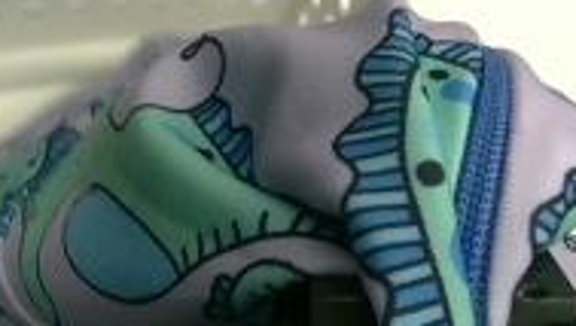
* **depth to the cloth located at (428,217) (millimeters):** 79
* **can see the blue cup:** nope
